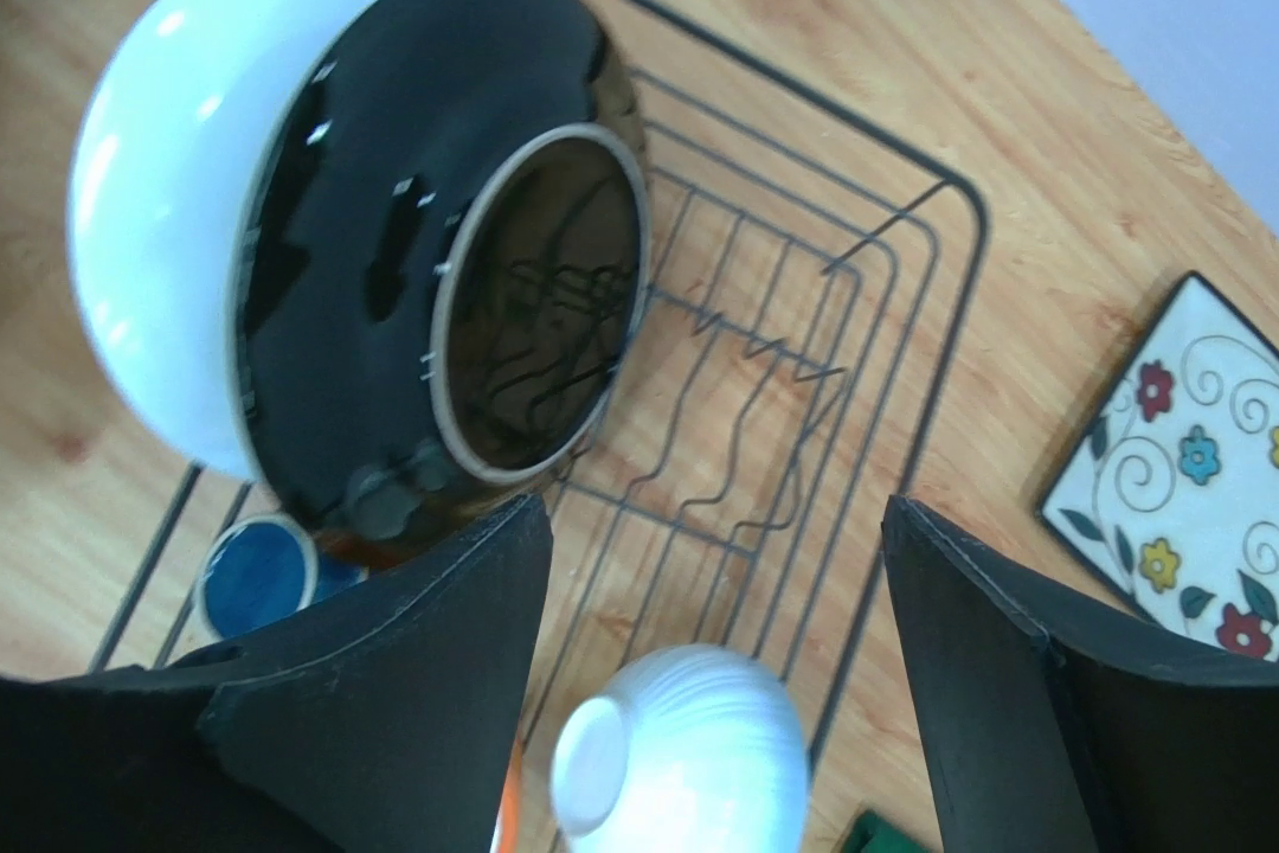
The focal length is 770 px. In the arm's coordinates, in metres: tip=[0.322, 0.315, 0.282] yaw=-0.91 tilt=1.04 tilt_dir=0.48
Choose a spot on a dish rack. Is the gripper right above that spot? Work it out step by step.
Dish rack: at (727, 481)
Where the gripper would land: (576, 520)
Error right in the picture ≈ 0.082 m
Error up in the picture ≈ 0.021 m
Picture right, in the arm's axes = (cos(yaw), sin(yaw)) = (cos(-0.91), sin(-0.91)) = (0.614, -0.790)
Picture up, in the arm's axes = (-sin(yaw), cos(yaw)) = (0.790, 0.614)
Move = error right * picture right + error up * picture up = 0.082 * (0.614, -0.790) + 0.021 * (0.790, 0.614) = (0.067, -0.052) m
New position = tip + move = (0.322, 0.315) + (0.067, -0.052) = (0.389, 0.263) m
Length of the move = sqrt(0.067^2 + (-0.052)^2) = 0.085 m
Lined up (within 0.02 m)? 0.085 >= 0.02, so no
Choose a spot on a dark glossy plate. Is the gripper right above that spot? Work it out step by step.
Dark glossy plate: at (443, 286)
Where the gripper would land: (576, 520)
Error right in the picture ≈ -0.059 m
Error up in the picture ≈ 0.069 m
Picture right, in the arm's axes = (cos(yaw), sin(yaw)) = (cos(-0.91), sin(-0.91)) = (0.614, -0.790)
Picture up, in the arm's axes = (-sin(yaw), cos(yaw)) = (0.790, 0.614)
Move = error right * picture right + error up * picture up = -0.059 * (0.614, -0.790) + 0.069 * (0.790, 0.614) = (0.018, 0.089) m
New position = tip + move = (0.322, 0.315) + (0.018, 0.089) = (0.340, 0.404) m
Length of the move = sqrt(0.018^2 + 0.089^2) = 0.091 m
Lined up (within 0.02 m)? 0.091 >= 0.02, so no
